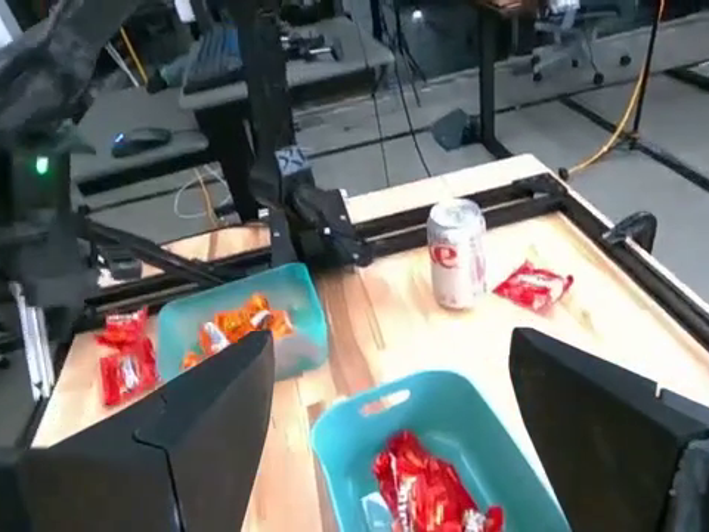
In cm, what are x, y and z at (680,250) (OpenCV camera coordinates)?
(124.4, -5.9, 182.1)

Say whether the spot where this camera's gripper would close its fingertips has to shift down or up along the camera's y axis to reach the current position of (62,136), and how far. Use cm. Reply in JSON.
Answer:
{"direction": "up", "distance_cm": 13.0}

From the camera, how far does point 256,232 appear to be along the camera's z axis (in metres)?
0.802

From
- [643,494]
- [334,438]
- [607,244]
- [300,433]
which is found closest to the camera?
[643,494]

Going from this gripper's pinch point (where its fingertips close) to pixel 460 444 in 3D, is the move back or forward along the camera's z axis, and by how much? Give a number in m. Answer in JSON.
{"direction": "forward", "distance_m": 0.325}

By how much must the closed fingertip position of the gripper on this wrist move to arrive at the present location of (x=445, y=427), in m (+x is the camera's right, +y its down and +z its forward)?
(0.073, 0.131, 0.333)

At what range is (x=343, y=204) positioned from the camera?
76.7 cm

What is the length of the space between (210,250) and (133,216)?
230.5 cm

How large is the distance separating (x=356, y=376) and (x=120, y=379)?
292mm

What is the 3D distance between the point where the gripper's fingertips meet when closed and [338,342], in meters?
0.474

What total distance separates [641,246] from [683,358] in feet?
0.605

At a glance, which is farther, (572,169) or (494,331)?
(572,169)

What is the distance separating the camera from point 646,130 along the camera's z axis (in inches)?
101.24

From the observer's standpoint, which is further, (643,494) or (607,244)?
(607,244)

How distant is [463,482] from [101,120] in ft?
4.076

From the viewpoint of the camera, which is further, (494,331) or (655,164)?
(655,164)

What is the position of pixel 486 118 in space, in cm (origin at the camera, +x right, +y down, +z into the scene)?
(73.9, -82.3, 268.0)

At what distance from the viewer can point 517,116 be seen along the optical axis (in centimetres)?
300.8

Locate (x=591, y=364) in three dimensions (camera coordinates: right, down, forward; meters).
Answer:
(0.042, 0.017, 0.085)

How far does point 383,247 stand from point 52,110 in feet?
1.423

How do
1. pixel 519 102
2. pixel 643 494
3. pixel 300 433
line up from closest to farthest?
pixel 643 494 → pixel 300 433 → pixel 519 102

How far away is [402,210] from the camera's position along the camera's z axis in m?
0.777

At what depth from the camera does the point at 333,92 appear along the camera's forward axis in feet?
3.314

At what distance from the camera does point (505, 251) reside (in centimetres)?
65.5

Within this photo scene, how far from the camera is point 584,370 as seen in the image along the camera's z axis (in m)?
0.081

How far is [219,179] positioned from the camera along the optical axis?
2.976 m

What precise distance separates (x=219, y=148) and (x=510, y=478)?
2.854 ft
